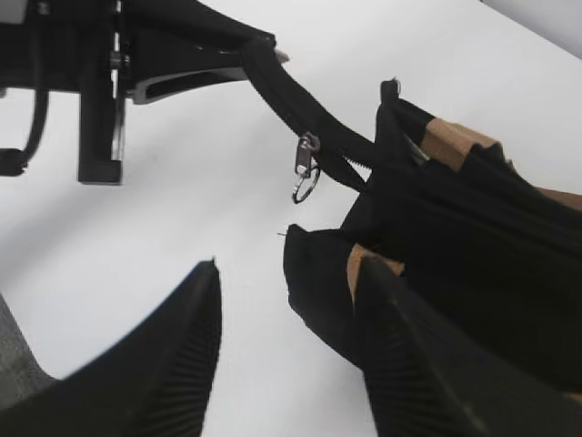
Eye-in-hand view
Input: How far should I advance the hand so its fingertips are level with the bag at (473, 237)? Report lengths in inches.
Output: 3.2
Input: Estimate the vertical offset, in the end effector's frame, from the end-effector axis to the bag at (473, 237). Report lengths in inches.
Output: down by 1.1
